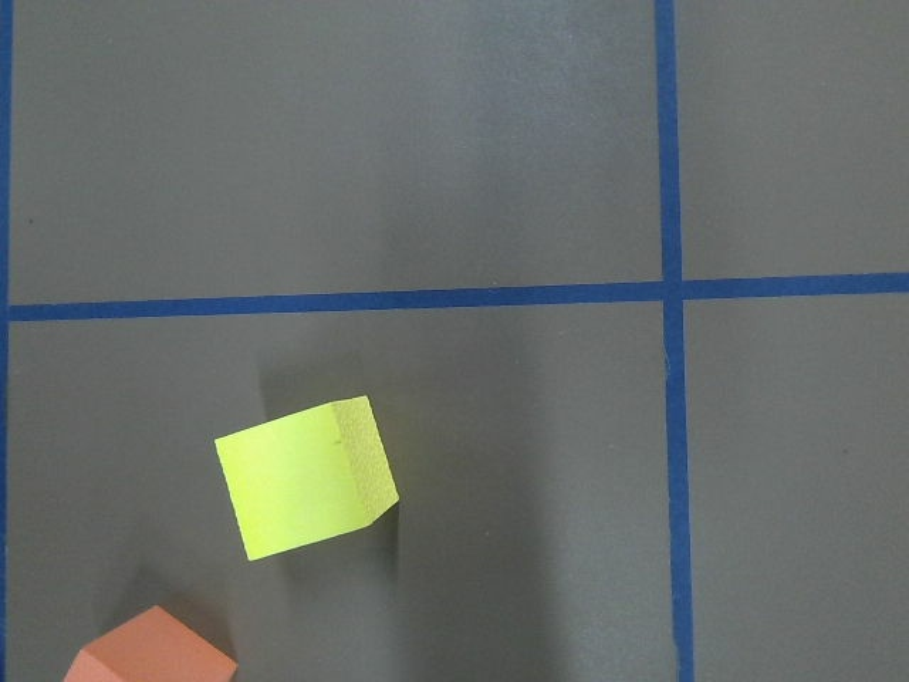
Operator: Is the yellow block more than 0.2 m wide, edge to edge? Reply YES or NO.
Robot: NO.
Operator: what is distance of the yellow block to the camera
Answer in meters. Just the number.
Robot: 0.304
